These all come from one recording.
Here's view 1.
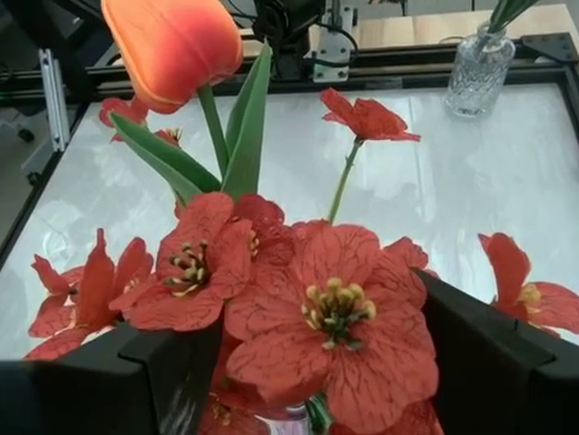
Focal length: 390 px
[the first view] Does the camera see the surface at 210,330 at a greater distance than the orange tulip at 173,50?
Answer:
No
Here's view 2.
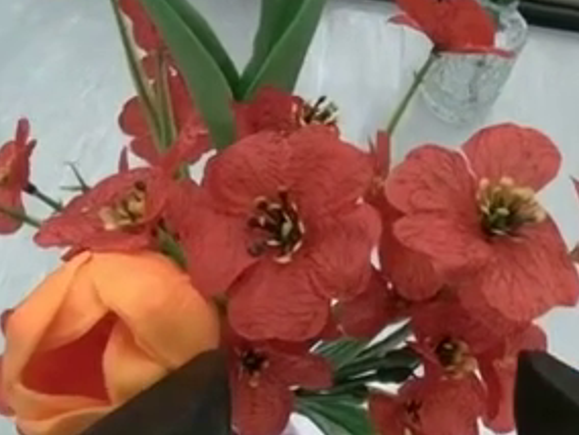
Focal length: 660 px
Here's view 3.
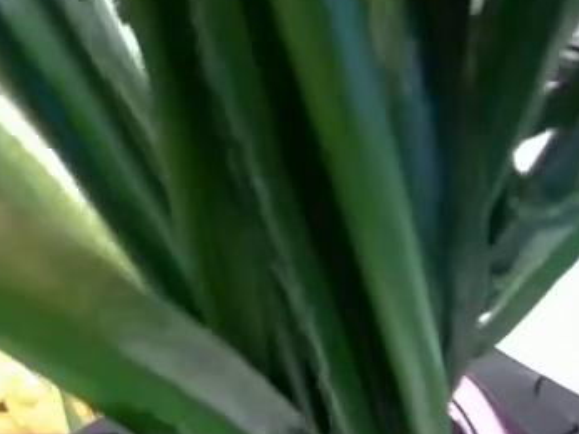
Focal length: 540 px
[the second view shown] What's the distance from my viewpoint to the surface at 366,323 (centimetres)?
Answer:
13.4
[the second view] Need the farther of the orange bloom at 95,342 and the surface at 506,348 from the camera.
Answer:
surface at 506,348
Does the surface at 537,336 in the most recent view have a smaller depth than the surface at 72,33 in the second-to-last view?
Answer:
Yes
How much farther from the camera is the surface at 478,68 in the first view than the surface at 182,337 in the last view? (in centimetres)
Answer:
40.9
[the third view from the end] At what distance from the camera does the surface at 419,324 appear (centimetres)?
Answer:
7.2
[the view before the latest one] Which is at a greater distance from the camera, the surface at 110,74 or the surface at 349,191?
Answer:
surface at 110,74
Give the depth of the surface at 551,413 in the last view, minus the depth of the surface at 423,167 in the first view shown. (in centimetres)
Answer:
-43.0
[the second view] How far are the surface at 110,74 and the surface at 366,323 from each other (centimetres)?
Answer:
48.1
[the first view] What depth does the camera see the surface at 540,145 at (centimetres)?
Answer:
48.5
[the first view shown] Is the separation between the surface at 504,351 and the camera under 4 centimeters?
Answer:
No
